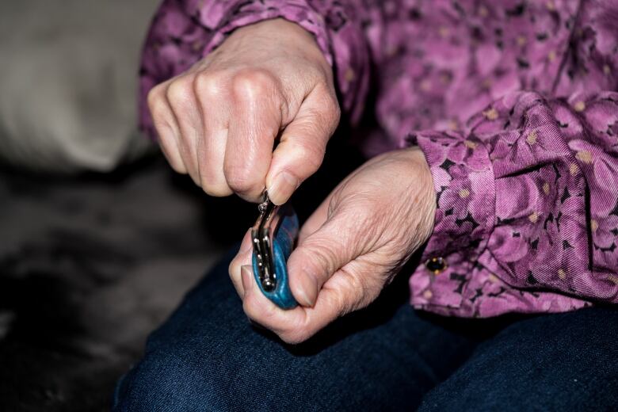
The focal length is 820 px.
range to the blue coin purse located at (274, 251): 51.8 cm
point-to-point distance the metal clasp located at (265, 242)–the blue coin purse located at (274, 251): 1.0 cm
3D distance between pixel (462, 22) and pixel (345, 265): 25.4 cm
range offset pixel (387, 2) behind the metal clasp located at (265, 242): 19.4 cm
